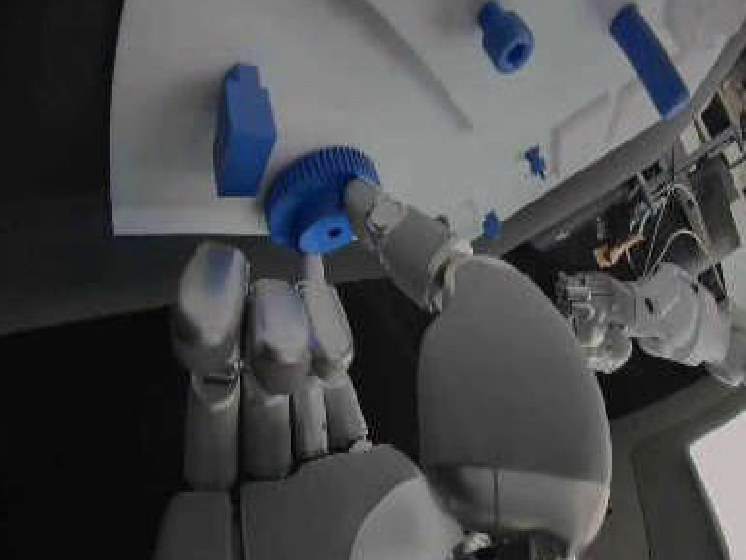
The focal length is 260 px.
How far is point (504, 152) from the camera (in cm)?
16.8
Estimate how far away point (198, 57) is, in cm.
5.1
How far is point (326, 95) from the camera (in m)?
0.08
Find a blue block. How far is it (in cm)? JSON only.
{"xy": [245, 128], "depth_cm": 5.7}
